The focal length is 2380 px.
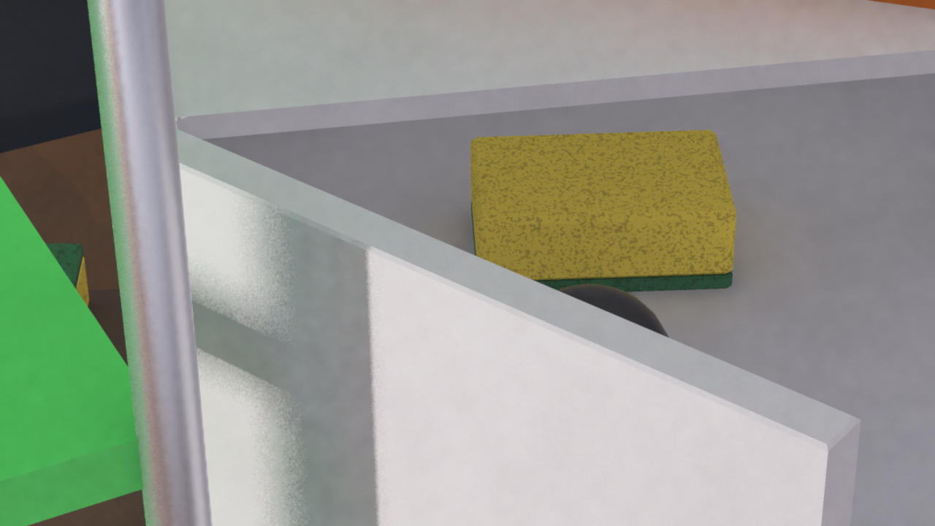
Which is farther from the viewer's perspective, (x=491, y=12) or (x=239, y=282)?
(x=491, y=12)

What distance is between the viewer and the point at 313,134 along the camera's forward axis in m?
0.981

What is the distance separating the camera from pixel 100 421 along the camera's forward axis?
1.937 ft

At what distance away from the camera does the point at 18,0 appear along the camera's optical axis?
145.6cm

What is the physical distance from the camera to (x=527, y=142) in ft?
2.980

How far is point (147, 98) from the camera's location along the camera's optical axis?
20.73 inches

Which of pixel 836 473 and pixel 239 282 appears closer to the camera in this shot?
pixel 836 473

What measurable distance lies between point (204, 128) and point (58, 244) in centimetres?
58.0

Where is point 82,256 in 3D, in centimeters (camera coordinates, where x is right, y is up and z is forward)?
(-19.4, 0.3, 119.5)

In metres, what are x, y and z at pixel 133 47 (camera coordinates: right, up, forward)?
(-0.073, 0.047, 0.519)

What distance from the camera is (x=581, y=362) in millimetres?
548

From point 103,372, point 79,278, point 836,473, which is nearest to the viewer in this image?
point 836,473

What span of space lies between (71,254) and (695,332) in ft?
1.419

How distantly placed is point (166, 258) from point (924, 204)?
455 mm

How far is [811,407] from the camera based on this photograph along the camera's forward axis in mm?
523

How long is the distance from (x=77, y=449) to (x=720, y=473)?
0.522ft

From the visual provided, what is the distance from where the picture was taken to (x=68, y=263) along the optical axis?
1.183 metres

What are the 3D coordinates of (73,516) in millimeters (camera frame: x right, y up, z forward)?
(-178, -115, 1076)

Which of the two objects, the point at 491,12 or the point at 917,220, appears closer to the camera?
the point at 491,12

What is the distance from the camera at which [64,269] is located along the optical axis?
117.9cm

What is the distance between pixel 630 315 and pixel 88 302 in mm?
498

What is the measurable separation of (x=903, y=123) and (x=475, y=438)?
447 mm

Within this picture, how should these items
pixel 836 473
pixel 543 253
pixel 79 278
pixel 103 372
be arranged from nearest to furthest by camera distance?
pixel 836 473, pixel 103 372, pixel 543 253, pixel 79 278
